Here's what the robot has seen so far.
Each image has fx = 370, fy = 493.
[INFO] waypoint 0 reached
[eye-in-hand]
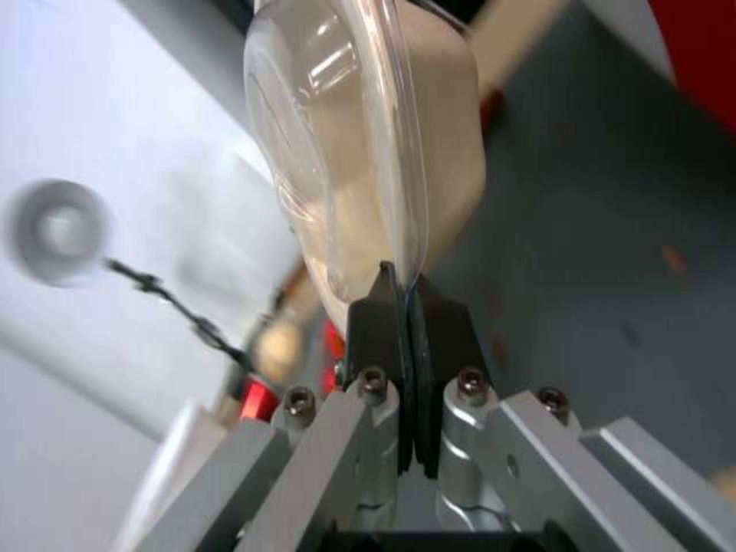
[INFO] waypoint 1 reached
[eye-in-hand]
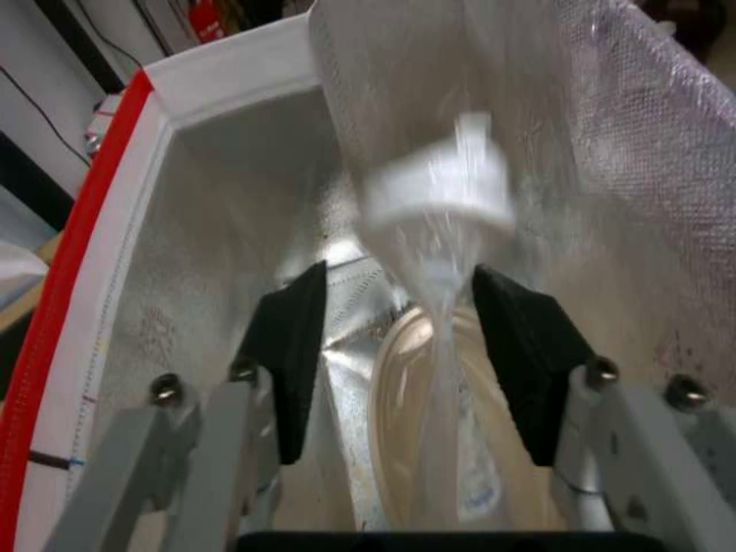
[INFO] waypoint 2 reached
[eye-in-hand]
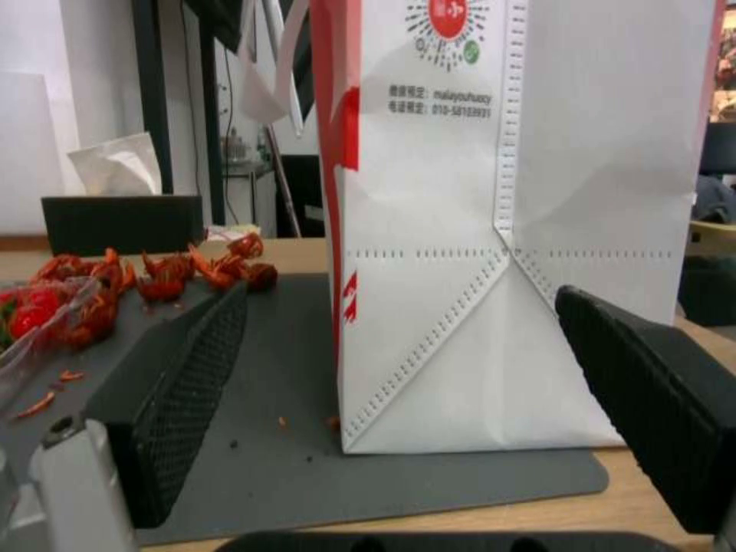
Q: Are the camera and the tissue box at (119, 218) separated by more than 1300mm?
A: no
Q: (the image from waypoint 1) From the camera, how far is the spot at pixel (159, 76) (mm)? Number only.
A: 225
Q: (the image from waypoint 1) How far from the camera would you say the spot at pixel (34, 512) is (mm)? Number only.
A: 141
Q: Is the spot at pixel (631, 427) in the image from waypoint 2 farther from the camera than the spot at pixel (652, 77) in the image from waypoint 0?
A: no
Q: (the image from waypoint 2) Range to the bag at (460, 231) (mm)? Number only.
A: 212
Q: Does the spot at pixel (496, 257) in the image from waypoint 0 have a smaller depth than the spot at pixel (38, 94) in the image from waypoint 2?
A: yes
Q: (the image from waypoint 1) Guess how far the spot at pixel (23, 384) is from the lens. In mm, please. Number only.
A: 148
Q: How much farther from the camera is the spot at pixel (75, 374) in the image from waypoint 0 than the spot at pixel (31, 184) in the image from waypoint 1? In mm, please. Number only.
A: 517
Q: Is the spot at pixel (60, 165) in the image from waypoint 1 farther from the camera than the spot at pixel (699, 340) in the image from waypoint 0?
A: yes
